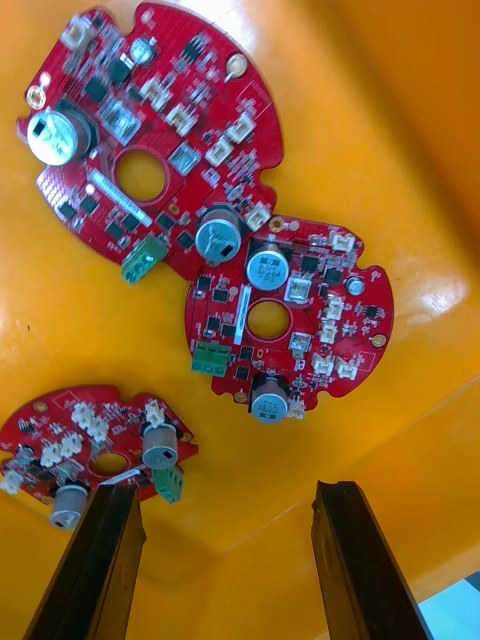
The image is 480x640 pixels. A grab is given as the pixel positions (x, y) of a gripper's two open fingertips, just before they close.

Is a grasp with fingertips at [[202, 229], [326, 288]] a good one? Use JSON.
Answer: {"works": false, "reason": "blocked"}

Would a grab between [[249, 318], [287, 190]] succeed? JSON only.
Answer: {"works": true}

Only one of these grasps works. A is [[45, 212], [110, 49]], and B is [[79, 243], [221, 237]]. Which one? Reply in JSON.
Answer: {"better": "A", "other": "misses"}

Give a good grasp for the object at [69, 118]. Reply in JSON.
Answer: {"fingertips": [[44, 74], [89, 189]]}

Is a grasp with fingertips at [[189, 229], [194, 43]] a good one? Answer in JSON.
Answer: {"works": false, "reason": "finger_hits_object"}

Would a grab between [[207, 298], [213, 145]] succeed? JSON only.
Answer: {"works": true}

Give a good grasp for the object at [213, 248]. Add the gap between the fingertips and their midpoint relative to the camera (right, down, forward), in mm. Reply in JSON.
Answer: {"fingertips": [[159, 271], [314, 166]], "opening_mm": 71, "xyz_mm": [0, -33, 148]}

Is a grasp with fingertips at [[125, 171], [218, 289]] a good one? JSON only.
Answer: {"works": false, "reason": "slips"}

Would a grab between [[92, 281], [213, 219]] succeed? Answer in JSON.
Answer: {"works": false, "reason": "blocked"}

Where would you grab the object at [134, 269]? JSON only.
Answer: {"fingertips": [[114, 223], [170, 285]]}

